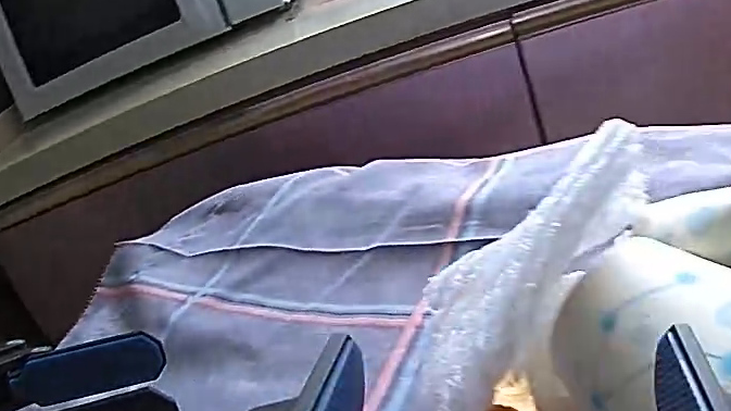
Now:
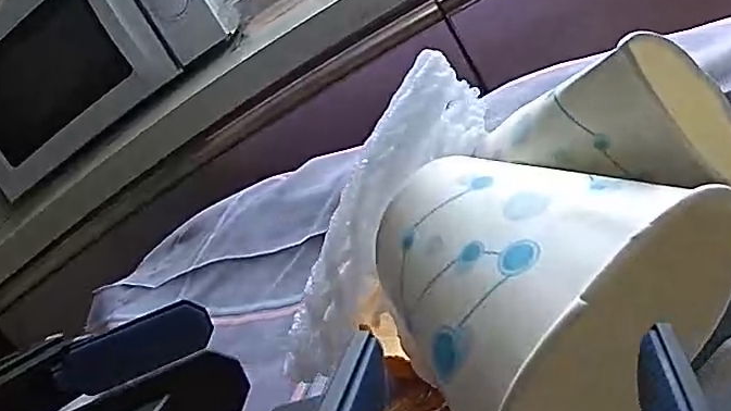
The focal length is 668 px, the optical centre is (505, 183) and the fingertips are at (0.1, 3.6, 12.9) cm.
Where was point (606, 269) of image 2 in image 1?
out of view
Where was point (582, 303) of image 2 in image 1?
out of view
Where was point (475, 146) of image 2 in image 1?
[642, 222]
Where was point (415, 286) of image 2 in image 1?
[617, 370]
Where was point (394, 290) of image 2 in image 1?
[579, 364]
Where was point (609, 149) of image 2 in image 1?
out of view
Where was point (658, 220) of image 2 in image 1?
out of view
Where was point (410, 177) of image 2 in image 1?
[601, 251]
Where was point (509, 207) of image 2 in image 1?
[723, 312]
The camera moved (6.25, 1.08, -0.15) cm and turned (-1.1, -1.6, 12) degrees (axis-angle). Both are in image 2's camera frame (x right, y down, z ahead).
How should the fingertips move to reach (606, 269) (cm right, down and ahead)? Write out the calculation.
In image 1: out of view, so can't triangulate
Depth ≈ 12.8 cm
Right of the camera = (x - centre x) × depth / focal length = (606 - 505) × 12.8 / 668 = 1.9 cm
Down from the camera = (y - centre y) × depth / focal length = (269 - 183) × 12.8 / 668 = 1.6 cm
Offset = (right, down, depth) - fingertips = (1.9, 1.6, 12.8) - (0.1, 3.6, 12.9) = (1.8, -2.0, -0.1) cm
Would the fingertips close on that exact spot? no
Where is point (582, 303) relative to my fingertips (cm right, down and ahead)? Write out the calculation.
In image 1: out of view, so can't triangulate
Depth ≈ 12.5 cm
Right of the camera = (x - centre x) × depth / focal length = (582 - 505) × 12.5 / 668 = 1.4 cm
Down from the camera = (y - centre y) × depth / focal length = (303 - 183) × 12.5 / 668 = 2.2 cm
Offset = (right, down, depth) - fingertips = (1.4, 2.2, 12.5) - (0.1, 3.6, 12.9) = (1.3, -1.4, -0.4) cm
Would the fingertips close on that exact spot? maybe
